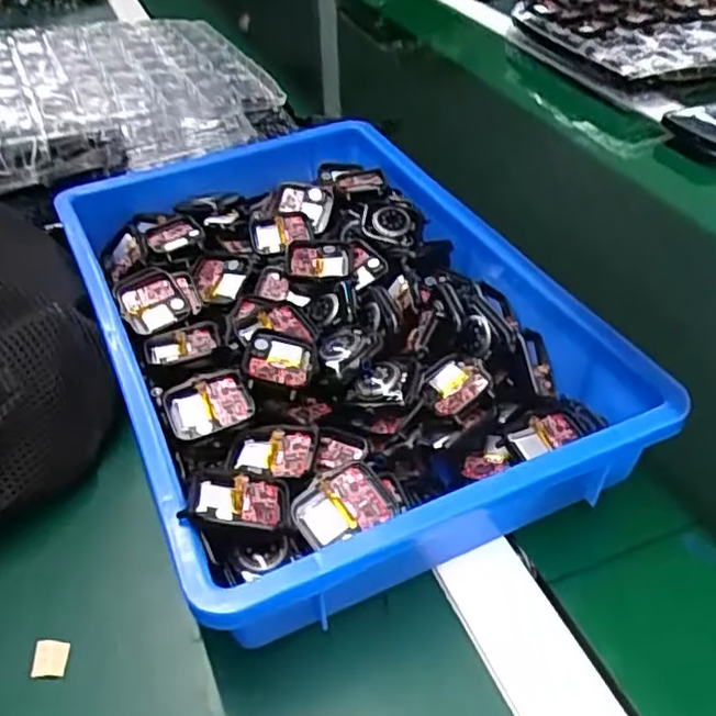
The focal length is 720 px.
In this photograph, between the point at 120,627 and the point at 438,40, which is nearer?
the point at 120,627

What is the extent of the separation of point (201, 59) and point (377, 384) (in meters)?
0.382

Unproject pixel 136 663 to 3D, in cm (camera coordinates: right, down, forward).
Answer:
(-10.0, 13.9, 32.5)

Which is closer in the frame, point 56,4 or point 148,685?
point 148,685

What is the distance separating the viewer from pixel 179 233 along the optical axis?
50.3 centimetres

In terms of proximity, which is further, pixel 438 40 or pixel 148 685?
pixel 438 40

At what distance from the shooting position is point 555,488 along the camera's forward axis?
1.123 ft

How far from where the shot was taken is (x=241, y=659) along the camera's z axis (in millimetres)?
322

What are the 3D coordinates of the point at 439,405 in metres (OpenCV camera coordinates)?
(0.045, 0.026, 0.392)

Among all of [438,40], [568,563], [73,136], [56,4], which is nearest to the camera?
[568,563]

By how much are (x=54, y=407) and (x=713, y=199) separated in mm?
662

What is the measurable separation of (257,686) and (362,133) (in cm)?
43.3

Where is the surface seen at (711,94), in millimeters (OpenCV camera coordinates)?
(395, -294, 801)

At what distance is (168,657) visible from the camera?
0.326 metres

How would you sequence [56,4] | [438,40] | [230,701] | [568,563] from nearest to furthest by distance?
[230,701]
[568,563]
[56,4]
[438,40]

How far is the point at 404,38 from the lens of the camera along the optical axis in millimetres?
1293

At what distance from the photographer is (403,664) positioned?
32.2cm

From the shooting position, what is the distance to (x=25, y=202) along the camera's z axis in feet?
1.788

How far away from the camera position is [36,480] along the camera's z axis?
37.8cm

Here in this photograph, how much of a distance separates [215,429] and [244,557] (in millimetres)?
73

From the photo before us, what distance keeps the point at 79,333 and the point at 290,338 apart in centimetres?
12.0

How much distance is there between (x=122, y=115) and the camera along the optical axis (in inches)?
21.01

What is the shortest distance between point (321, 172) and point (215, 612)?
1.242 feet
